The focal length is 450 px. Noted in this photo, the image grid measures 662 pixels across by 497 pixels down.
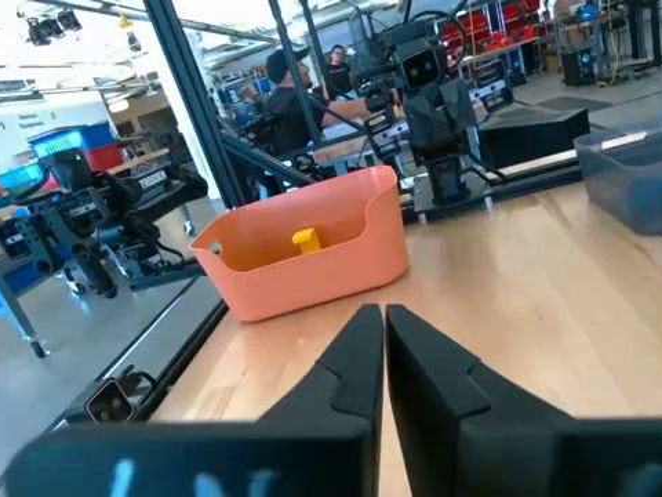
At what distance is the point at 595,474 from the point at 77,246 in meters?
0.809

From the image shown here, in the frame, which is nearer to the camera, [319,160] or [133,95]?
[319,160]

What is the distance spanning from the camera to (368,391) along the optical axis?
0.208 feet

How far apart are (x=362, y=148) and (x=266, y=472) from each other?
1.984 meters

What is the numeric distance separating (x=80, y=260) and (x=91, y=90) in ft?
16.263

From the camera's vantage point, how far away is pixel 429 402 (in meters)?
0.067

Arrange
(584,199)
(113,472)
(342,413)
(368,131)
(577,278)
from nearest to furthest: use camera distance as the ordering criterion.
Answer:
1. (113,472)
2. (342,413)
3. (577,278)
4. (584,199)
5. (368,131)

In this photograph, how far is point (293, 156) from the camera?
6.879 ft

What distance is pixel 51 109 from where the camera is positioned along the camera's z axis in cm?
461.3

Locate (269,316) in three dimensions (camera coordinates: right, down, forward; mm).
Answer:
(-77, 86, 570)

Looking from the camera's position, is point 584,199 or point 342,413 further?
point 584,199

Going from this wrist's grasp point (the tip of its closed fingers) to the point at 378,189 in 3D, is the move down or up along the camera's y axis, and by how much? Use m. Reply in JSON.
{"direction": "up", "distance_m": 0.105}

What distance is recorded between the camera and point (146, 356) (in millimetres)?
563

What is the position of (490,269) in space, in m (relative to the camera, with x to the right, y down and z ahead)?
(0.184, 0.024, 0.509)

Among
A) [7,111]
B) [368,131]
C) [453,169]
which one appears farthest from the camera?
[7,111]

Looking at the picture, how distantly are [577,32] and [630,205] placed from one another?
5396 mm

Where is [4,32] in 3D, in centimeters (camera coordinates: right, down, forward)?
(-315.4, -209.1, 436.3)

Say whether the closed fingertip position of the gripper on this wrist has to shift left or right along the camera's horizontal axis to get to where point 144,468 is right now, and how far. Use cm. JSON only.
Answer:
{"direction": "left", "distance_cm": 2.9}

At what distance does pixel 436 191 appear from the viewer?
73.1cm

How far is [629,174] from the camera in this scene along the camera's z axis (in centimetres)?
44.6

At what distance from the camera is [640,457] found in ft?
0.112

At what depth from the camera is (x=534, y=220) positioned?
596 millimetres

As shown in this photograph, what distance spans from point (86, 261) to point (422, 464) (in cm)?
78.9

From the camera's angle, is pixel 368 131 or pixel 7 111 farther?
pixel 7 111

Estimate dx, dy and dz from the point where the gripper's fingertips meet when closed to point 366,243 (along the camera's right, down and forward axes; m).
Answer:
(0.027, -0.024, 0.411)

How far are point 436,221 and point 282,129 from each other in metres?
1.634

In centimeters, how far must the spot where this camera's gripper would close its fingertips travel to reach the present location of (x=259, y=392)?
35.2
